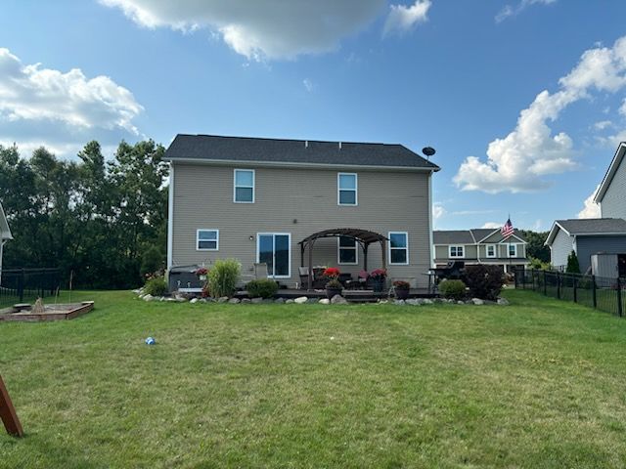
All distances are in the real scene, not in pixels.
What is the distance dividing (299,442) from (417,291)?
35.7ft

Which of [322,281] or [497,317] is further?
[322,281]

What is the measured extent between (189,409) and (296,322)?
454cm

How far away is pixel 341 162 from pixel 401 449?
13851mm

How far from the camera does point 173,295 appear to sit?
12.8m

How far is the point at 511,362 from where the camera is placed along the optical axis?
17.8 feet

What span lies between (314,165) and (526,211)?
59.2 ft

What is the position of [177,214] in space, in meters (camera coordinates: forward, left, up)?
(15.06, 5.00, 0.74)

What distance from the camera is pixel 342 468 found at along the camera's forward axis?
2.76 metres

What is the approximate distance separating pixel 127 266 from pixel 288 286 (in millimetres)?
15390

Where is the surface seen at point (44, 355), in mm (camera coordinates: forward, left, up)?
(5520, 3632, -1634)

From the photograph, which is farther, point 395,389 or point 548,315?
point 548,315

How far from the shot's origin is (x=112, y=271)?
26.0 meters

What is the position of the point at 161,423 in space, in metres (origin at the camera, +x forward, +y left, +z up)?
(3.42, 1.27, -1.59)

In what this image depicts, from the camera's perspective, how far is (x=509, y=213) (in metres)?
29.2

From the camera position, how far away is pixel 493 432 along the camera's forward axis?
3299mm

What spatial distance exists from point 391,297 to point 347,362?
23.7 feet

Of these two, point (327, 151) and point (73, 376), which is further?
point (327, 151)

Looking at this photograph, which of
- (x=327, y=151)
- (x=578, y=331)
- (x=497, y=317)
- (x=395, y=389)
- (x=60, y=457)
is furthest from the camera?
(x=327, y=151)

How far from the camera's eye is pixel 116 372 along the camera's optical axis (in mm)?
4770

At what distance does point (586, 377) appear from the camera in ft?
15.6

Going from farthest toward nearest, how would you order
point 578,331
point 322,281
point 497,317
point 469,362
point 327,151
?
point 327,151 → point 322,281 → point 497,317 → point 578,331 → point 469,362

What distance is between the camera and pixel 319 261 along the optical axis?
15.9m
